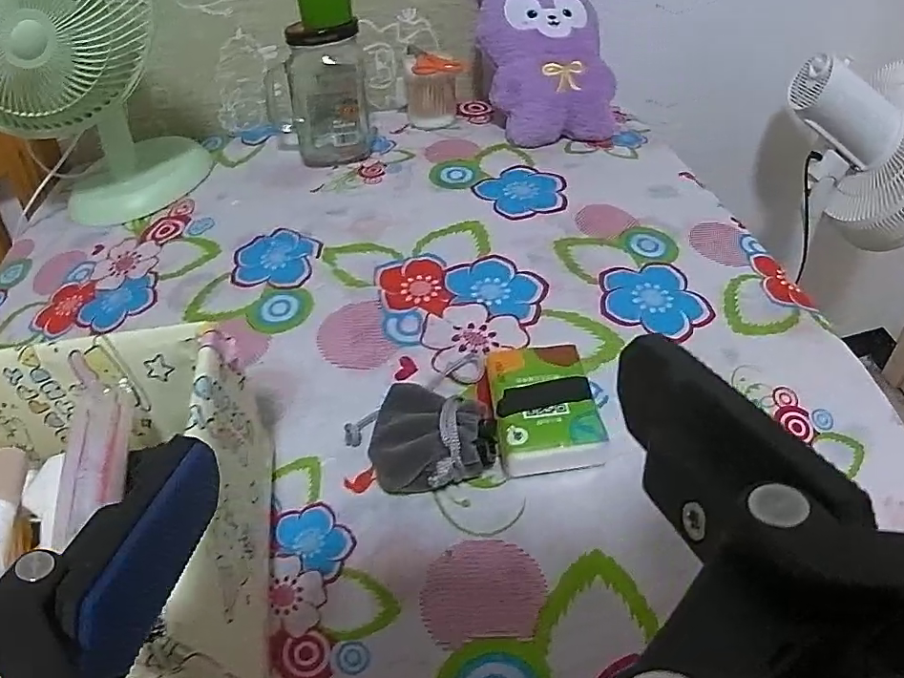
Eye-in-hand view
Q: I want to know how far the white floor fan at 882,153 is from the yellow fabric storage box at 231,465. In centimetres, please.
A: 80
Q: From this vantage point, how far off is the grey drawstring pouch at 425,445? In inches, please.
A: 11
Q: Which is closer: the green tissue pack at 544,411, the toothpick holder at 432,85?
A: green tissue pack
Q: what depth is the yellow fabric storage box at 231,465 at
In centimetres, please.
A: 22
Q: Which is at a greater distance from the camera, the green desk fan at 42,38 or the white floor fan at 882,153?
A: white floor fan
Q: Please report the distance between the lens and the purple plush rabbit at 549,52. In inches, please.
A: 22
